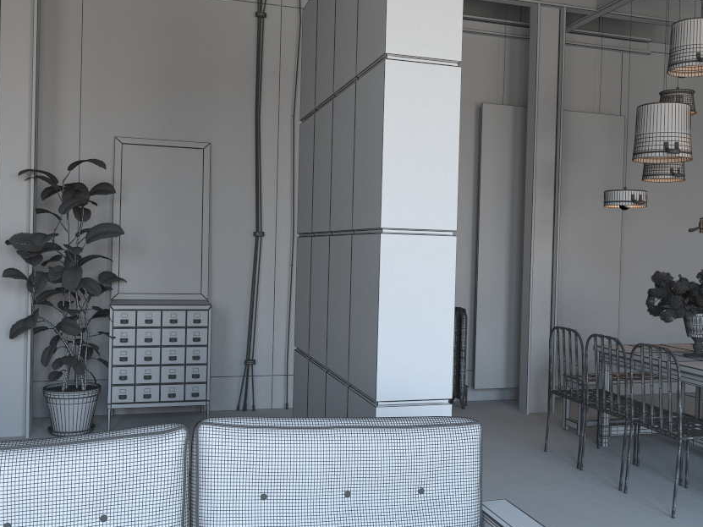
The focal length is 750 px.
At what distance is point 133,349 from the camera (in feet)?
20.0

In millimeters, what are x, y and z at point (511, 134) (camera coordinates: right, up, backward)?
(1606, 1300, -7474)

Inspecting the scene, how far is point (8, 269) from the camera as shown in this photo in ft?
18.0

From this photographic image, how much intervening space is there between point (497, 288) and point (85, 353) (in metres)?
3.87

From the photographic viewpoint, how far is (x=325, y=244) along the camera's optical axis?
462 cm

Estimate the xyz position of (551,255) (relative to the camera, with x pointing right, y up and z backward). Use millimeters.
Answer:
(1913, 73, -7118)

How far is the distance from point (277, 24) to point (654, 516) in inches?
204

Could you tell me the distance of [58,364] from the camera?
19.5 ft

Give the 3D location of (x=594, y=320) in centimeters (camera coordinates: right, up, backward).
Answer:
(255, -59, -778)

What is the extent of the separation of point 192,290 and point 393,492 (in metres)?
4.49

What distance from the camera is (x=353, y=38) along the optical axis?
160 inches

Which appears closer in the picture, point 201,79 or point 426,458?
point 426,458

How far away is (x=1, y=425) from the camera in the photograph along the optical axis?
5.88m

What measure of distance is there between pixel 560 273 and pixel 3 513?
20.8 ft

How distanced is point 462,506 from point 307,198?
9.70 ft

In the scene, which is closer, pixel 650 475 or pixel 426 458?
pixel 426 458

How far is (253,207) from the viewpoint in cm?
699

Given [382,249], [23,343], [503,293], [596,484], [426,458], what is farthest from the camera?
[503,293]

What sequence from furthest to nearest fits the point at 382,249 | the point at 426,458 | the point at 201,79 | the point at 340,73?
the point at 201,79
the point at 340,73
the point at 382,249
the point at 426,458

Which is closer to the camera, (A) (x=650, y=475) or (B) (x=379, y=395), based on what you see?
(B) (x=379, y=395)

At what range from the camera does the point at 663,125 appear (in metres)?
5.21

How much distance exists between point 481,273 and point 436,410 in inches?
155

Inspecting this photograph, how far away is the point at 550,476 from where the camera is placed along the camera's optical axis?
5073 millimetres
